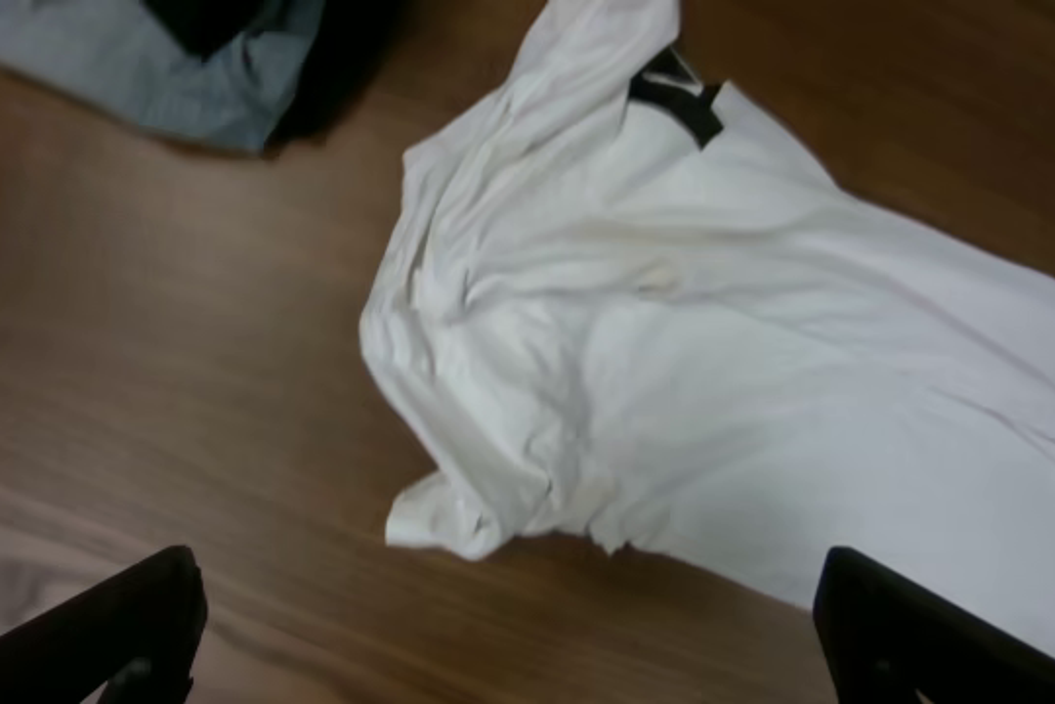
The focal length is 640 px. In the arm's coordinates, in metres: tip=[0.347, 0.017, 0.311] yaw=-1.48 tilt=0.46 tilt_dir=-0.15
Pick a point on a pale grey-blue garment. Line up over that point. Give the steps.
Pale grey-blue garment: at (94, 47)
Where the gripper would land: (454, 400)
Offset right in the image ≈ -0.203 m
Offset up in the image ≈ 0.198 m
Image right, in the arm's axes = (cos(yaw), sin(yaw)) = (cos(-1.48), sin(-1.48)) = (0.091, -0.996)
Image up, in the arm's axes = (-sin(yaw), cos(yaw)) = (0.996, 0.091)
Move = offset right * image right + offset up * image up = -0.203 * (0.091, -0.996) + 0.198 * (0.996, 0.091) = (0.179, 0.220) m
New position = tip + move = (0.347, 0.017) + (0.179, 0.220) = (0.526, 0.237) m
Length of the move = sqrt(0.179^2 + 0.220^2) = 0.284 m
Lined up before the move (within 0.02 m)? 0.284 >= 0.02, so no
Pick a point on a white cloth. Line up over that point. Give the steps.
White cloth: at (712, 370)
Where the gripper would land: (454, 400)
Offset right in the image ≈ 0.179 m
Offset up in the image ≈ 0.021 m
Image right, in the arm's axes = (cos(yaw), sin(yaw)) = (cos(-1.48), sin(-1.48)) = (0.091, -0.996)
Image up, in the arm's axes = (-sin(yaw), cos(yaw)) = (0.996, 0.091)
Move = offset right * image right + offset up * image up = 0.179 * (0.091, -0.996) + 0.021 * (0.996, 0.091) = (0.037, -0.176) m
New position = tip + move = (0.347, 0.017) + (0.037, -0.176) = (0.384, -0.159) m
Length of the move = sqrt(0.037^2 + (-0.176)^2) = 0.180 m
Lined up before the move (within 0.02 m)? 0.180 >= 0.02, so no
